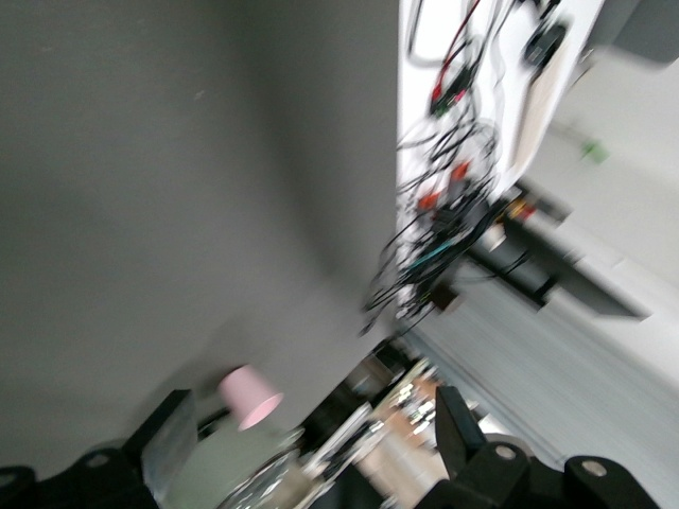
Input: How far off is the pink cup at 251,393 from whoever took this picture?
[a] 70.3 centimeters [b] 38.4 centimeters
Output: a
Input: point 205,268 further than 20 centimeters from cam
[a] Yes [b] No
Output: a
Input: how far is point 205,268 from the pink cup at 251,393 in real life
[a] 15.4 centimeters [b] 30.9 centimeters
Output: b
